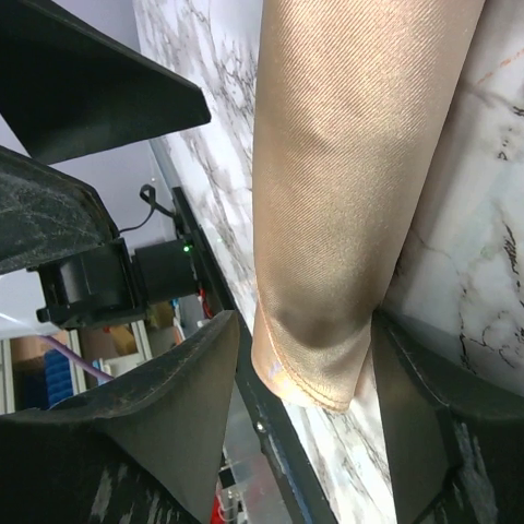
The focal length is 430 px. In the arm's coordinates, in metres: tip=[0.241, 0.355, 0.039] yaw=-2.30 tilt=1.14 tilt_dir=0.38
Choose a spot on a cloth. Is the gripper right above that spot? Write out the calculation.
Cloth: at (358, 75)
Where the gripper would land: (304, 320)
Error right in the picture ~ 0.036 m
Error up in the picture ~ 0.079 m
Picture right, in the arm's axes = (cos(yaw), sin(yaw)) = (cos(-2.30), sin(-2.30)) = (-0.666, -0.746)
Picture up, in the arm's axes = (-sin(yaw), cos(yaw)) = (0.746, -0.666)
Move = error right * picture right + error up * picture up = 0.036 * (-0.666, -0.746) + 0.079 * (0.746, -0.666) = (0.035, -0.079) m
New position = tip + move = (0.241, 0.355) + (0.035, -0.079) = (0.276, 0.276) m
Length of the move = sqrt(0.035**2 + (-0.079)**2) = 0.086 m
Lined up (within 0.02 m)? 0.086 >= 0.02, so no
